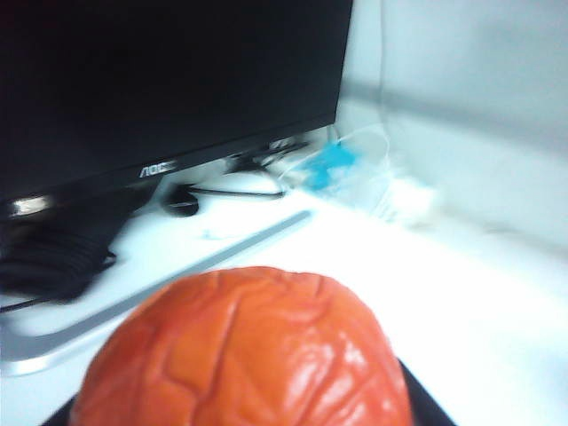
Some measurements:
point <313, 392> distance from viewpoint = 2.6 inches
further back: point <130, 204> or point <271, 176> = point <271, 176>
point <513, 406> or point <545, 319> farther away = point <545, 319>
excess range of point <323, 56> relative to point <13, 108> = 7.4 inches
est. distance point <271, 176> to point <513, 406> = 14.9 inches
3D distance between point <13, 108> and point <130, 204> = 6.4 inches
